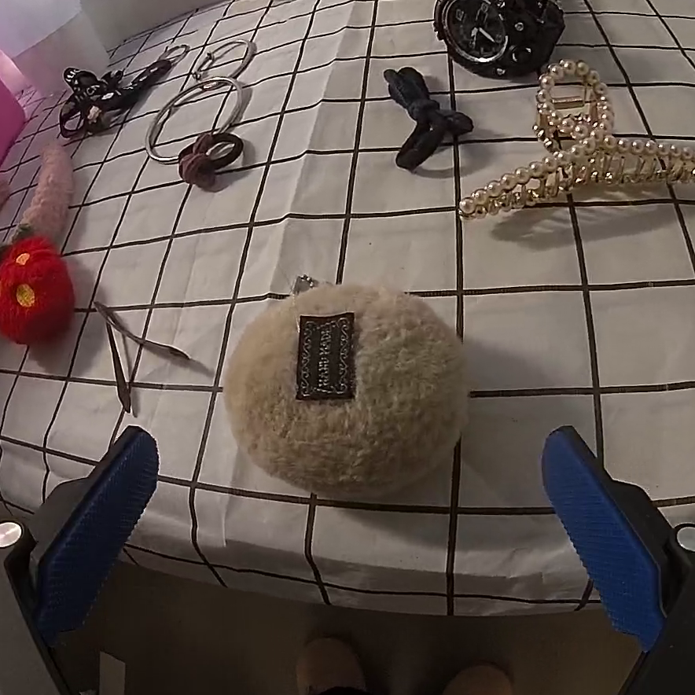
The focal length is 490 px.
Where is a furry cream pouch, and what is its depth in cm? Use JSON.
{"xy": [345, 382], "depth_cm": 12.8}
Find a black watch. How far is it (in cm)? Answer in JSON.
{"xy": [502, 31], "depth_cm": 19.6}
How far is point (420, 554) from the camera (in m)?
0.138
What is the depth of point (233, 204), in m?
0.228
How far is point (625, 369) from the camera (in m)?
0.143
